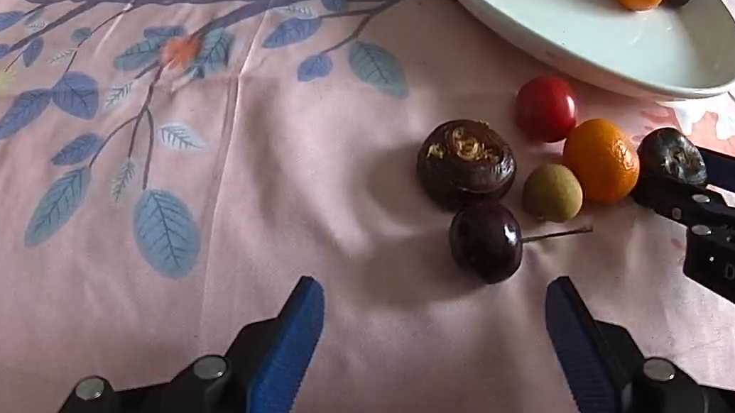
### If you crop this photo a little at a time from the top edge, which of the red tomato near column 545, row 103 or the small tan round fruit near column 552, row 192 gets cut off first?
the red tomato

### If you index the photo as a matrix with rows counted from the top, does the small tan round fruit near column 552, row 192 sit in an earlier row than the red tomato near column 545, row 103?
no

### After turning this image 90 degrees to the right, is the red tomato near column 545, row 103 in the top or bottom half?
bottom

